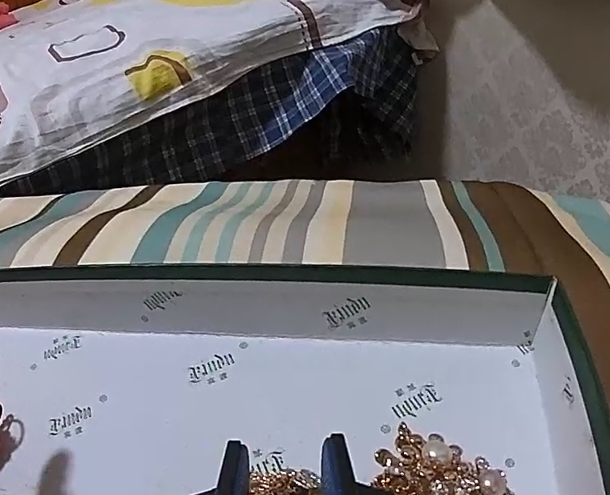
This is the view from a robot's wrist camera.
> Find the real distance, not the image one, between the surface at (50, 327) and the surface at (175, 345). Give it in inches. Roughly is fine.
Approximately 3 inches.
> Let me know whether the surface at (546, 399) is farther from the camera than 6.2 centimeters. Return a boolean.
True
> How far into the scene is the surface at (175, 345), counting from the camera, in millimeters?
Approximately 190 millimeters.
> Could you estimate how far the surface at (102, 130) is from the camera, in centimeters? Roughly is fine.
Approximately 55 centimeters.
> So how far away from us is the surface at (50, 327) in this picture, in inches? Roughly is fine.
Approximately 8 inches.
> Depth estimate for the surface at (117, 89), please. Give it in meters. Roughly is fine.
Approximately 0.56 meters.
